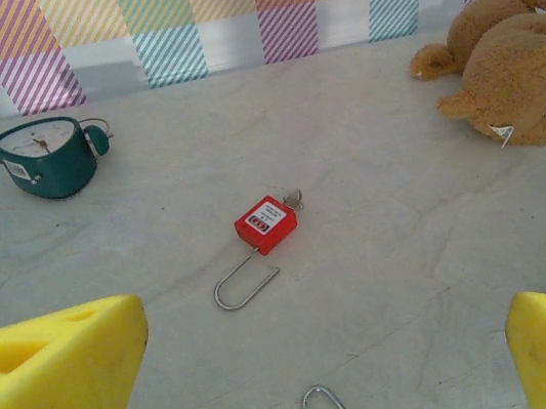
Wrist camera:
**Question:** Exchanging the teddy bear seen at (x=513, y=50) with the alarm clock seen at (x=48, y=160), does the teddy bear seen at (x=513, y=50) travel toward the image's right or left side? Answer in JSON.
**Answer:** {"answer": "left"}

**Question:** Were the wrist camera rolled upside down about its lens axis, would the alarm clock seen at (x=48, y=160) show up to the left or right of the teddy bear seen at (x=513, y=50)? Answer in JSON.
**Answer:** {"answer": "right"}

